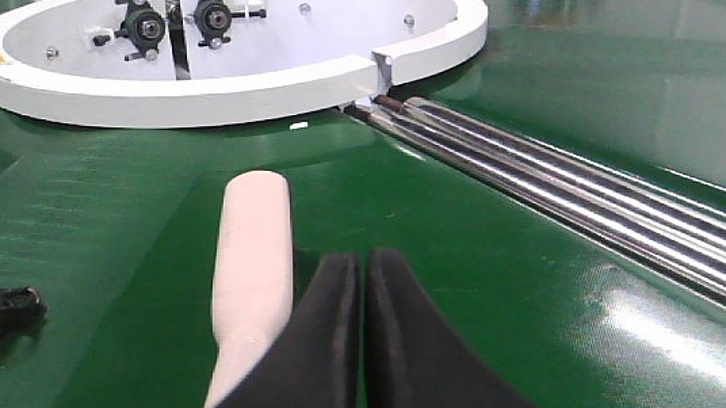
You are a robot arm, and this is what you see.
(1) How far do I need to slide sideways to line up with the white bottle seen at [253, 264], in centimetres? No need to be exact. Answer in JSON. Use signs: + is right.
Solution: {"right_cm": -5}
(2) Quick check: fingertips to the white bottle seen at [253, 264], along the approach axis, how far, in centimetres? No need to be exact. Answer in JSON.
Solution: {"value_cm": 18}
